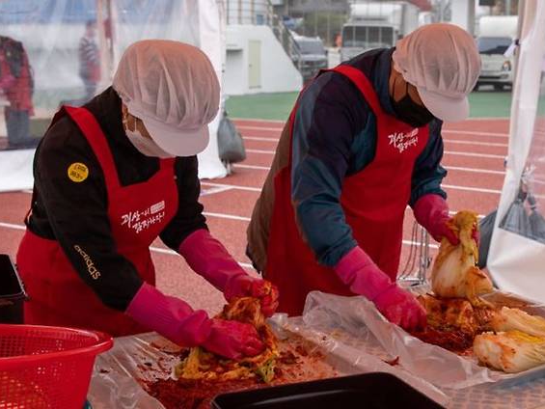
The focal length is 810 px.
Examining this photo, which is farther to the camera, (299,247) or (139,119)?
(299,247)

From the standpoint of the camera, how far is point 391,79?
2.46 metres

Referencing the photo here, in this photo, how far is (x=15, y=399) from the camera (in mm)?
1171

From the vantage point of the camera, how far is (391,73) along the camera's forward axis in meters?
2.47

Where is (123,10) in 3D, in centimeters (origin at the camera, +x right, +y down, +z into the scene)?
(-155, -202, 840)

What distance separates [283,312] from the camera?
2863 mm

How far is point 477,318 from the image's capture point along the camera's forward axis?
2.25 meters

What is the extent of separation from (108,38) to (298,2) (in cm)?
1485

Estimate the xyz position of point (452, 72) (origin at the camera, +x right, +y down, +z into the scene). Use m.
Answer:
(0.52, -0.38, 2.30)

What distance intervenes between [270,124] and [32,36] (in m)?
6.68

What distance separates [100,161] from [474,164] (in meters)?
9.44

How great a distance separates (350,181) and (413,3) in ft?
65.9

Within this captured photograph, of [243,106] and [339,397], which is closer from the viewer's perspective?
[339,397]

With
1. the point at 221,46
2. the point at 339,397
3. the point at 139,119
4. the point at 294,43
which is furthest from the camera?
the point at 294,43

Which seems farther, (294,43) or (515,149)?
(294,43)

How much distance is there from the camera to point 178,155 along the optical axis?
2018 mm

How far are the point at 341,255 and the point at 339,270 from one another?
0.05 metres

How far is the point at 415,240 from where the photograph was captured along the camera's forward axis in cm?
468

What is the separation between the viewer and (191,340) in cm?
194

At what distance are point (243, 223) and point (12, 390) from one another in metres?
6.31

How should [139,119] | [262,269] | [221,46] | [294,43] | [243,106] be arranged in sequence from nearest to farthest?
[139,119], [262,269], [221,46], [243,106], [294,43]

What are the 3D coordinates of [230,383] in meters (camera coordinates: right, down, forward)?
(-0.10, 0.42, 1.89)

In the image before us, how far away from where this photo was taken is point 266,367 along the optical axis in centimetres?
193
